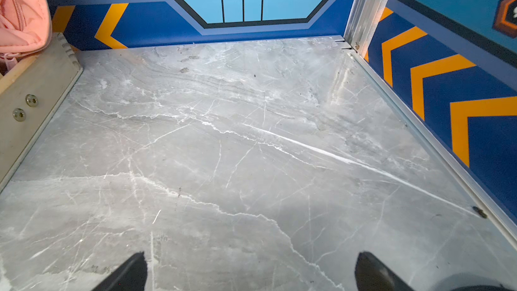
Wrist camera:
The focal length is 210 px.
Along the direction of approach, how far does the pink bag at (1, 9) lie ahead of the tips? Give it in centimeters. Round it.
21 cm
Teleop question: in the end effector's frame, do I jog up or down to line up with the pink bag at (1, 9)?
Up
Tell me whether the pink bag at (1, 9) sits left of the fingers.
Yes
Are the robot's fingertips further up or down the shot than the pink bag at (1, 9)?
Down
